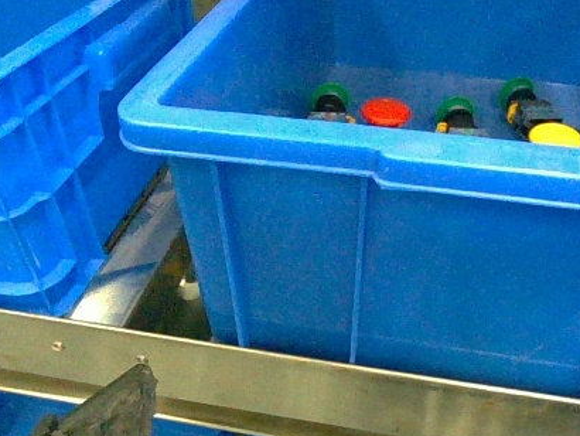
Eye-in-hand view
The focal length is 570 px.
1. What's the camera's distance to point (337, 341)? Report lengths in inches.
roughly 12.5in
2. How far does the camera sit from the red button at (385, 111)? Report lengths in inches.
roughly 21.6in
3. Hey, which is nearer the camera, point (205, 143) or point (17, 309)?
point (205, 143)
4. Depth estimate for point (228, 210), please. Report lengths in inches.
roughly 10.6in
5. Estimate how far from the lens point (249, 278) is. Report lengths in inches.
roughly 11.8in
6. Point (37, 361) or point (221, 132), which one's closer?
point (221, 132)
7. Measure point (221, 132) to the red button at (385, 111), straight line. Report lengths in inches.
roughly 13.5in
